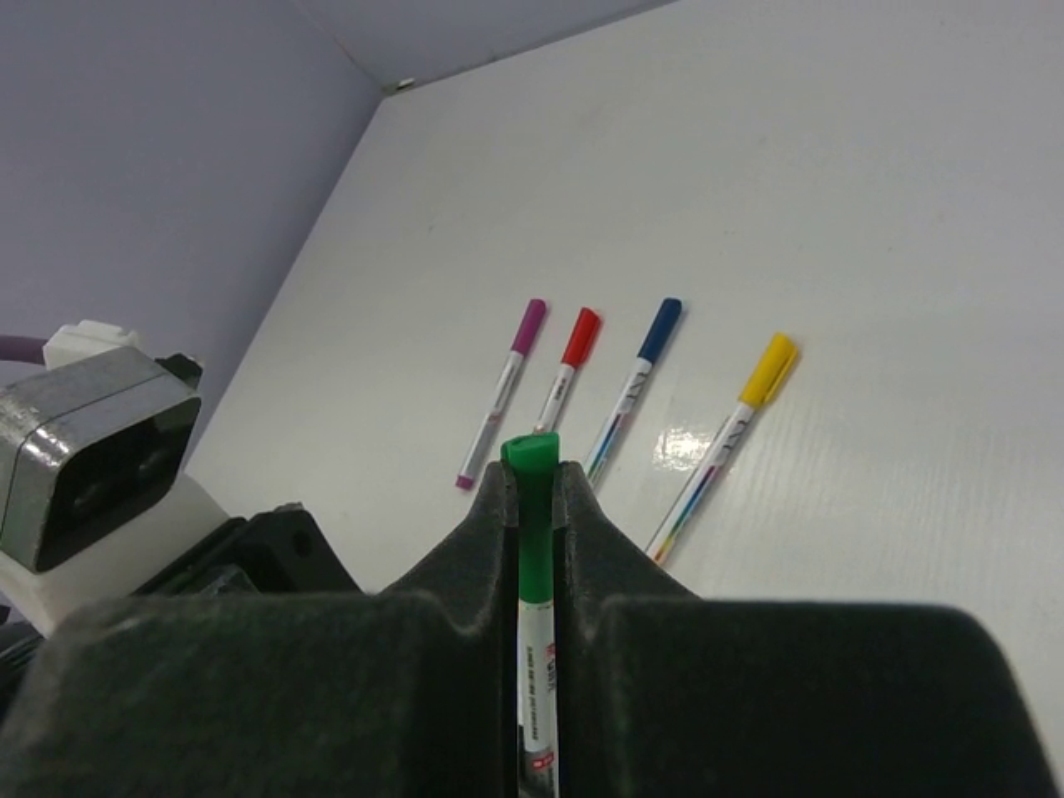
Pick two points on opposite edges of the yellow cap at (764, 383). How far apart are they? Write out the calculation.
Real size: about 4.0 cm
Opposite edges: (751, 407), (789, 339)
Size in pixels = sqrt((789 - 751)^2 + (407 - 339)^2) = 78 px
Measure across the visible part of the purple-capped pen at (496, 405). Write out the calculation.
Real size: about 14.0 cm
Opposite edges: (464, 487), (540, 299)
Size in pixels = sqrt((540 - 464)^2 + (487 - 299)^2) = 203 px
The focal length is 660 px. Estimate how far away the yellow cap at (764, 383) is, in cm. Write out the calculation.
Distance from the camera = focal length * real size / size in pixels = 660 * 4.0 / 78 = 33.8 cm
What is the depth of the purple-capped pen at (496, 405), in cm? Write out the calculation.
Distance from the camera = focal length * real size / size in pixels = 660 * 14.0 / 203 = 45.5 cm
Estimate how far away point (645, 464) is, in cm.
36.2
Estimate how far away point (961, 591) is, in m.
0.253
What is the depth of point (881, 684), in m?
0.032
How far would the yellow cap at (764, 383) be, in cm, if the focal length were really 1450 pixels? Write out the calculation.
Distance from the camera = focal length * real size / size in pixels = 1450 * 4.0 / 78 = 74.4 cm
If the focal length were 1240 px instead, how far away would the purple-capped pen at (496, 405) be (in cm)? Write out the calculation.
Distance from the camera = focal length * real size / size in pixels = 1240 * 14.0 / 203 = 85.5 cm
